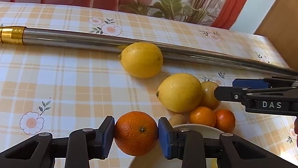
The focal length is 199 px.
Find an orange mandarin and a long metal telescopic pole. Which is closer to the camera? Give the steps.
Orange mandarin: pixel (136, 129), depth ≈ 13.4 cm
Long metal telescopic pole: pixel (86, 39), depth ≈ 30.3 cm
Compare the depths: 13.4 < 30.3
Closer to the camera: orange mandarin
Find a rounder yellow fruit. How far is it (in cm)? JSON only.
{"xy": [209, 95], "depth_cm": 27.5}
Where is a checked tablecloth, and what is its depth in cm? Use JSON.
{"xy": [33, 80], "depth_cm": 25.4}
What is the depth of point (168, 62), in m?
0.356
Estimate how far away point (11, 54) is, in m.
0.270
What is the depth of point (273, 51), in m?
0.555
